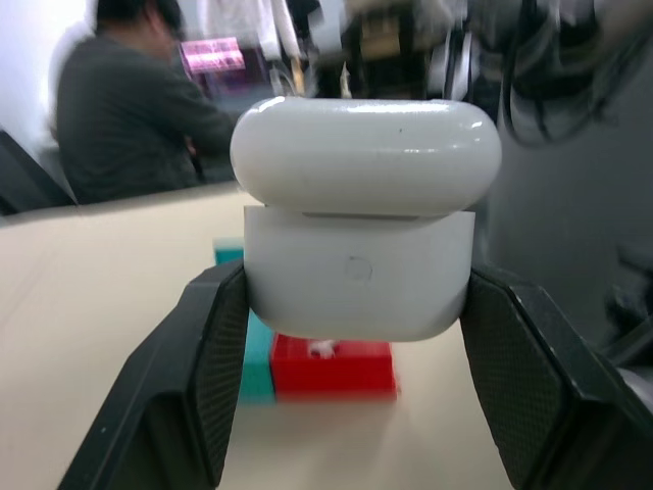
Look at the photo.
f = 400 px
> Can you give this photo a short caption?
Gripper holding a small white case
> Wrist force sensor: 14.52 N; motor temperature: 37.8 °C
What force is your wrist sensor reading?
My wrist force sensor reads 14.52 N.
> How far off is the seated person located at (123,113) from point (348,303)? Tell me briefly.
approx 99.4 cm
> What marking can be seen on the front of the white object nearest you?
A small, faint circle
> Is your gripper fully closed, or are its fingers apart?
My fingers are apart, with an object held between them.
> Which one is closer to the lens, point (82,128) or point (169,319), in this image? Tell me briefly.
That's point (169,319).
> Find the depth of the seated person located at (123,113). Tell me briefly.
91.0 cm or so.
